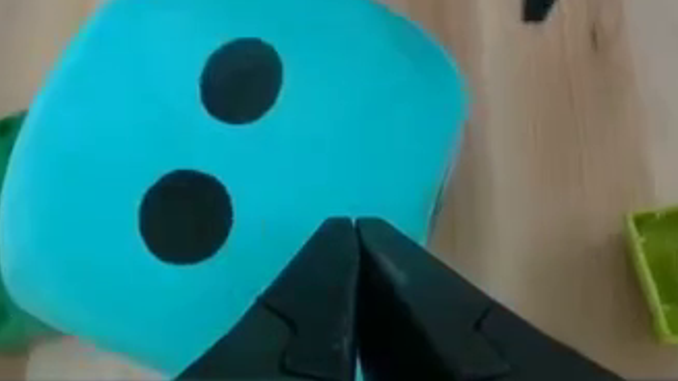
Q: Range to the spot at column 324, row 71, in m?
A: Around 0.124 meters.
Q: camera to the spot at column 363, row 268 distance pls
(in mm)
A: Its depth is about 90 millimeters.
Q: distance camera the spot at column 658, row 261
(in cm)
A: Depth: 16.7 centimeters.
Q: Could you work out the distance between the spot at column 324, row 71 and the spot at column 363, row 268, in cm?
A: 4.7 centimeters
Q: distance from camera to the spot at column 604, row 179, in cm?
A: The depth is 19.4 centimeters.
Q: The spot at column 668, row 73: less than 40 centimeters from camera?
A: yep
